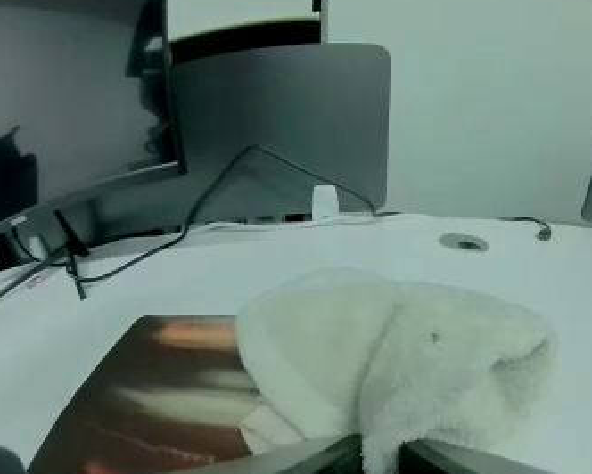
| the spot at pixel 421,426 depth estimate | 7.8 cm |
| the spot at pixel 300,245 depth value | 35.1 cm |
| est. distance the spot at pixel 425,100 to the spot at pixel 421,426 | 41.5 cm |
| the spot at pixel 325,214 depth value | 41.0 cm |
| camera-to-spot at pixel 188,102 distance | 38.5 cm |
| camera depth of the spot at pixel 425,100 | 35.7 cm |
